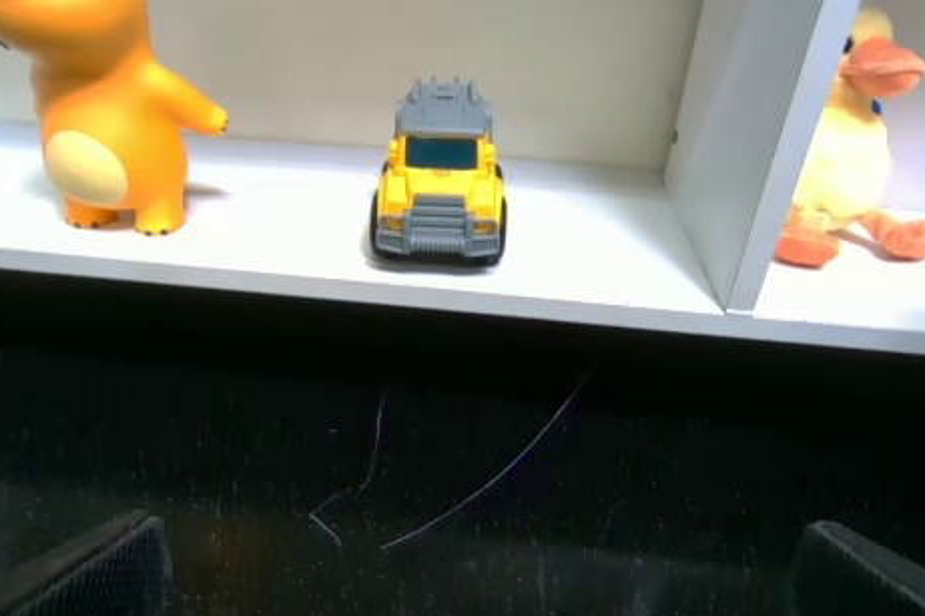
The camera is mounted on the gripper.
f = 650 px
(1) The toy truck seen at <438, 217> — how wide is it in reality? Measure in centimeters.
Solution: ~5.3 centimeters
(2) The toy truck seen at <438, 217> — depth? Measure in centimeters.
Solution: ~28.6 centimeters
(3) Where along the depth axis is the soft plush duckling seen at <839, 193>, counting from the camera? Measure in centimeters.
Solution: ~33.1 centimeters
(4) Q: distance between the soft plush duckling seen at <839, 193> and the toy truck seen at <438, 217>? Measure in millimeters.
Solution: ~211 millimeters
